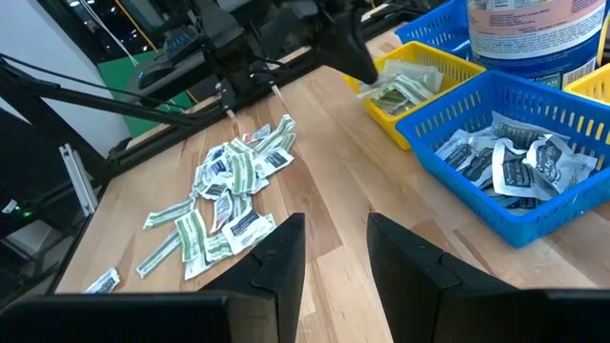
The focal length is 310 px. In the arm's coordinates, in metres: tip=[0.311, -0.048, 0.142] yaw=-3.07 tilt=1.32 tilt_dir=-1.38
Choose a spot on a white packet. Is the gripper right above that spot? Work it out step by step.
White packet: at (564, 167)
Spot straight below the gripper: below the image
Offset right in the image ≈ 0.141 m
Offset up in the image ≈ 0.109 m
Image right, in the arm's axes = (cos(yaw), sin(yaw)) = (cos(-3.07), sin(-3.07)) = (-0.997, -0.072)
Image up, in the arm's axes = (-sin(yaw), cos(yaw)) = (0.072, -0.997)
Move = offset right × image right + offset up × image up = 0.141 × (-0.997, -0.072) + 0.109 × (0.072, -0.997) = (-0.133, -0.119) m
Goal = tip + move = (0.311, -0.048) + (-0.133, -0.119) = (0.178, -0.167) m
Distance to move = √((-0.133)² + (-0.119)²) = 0.178 m
Lined up (within 0.02 m)? 0.178 ≥ 0.02, so no
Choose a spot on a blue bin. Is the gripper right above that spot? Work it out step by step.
Blue bin: at (498, 91)
Spot straight below the gripper: below the image
Offset right in the image ≈ 0.142 m
Offset up in the image ≈ 0.208 m
Image right, in the arm's axes = (cos(yaw), sin(yaw)) = (cos(-3.07), sin(-3.07)) = (-0.997, -0.072)
Image up, in the arm's axes = (-sin(yaw), cos(yaw)) = (0.072, -0.997)
Move = offset right × image right + offset up × image up = 0.142 × (-0.997, -0.072) + 0.208 × (0.072, -0.997) = (-0.127, -0.218) m
Goal = tip + move = (0.311, -0.048) + (-0.127, -0.218) = (0.184, -0.266) m
Distance to move = √((-0.127)² + (-0.218)²) = 0.252 m
Lined up (within 0.02 m)? 0.252 ≥ 0.02, so no
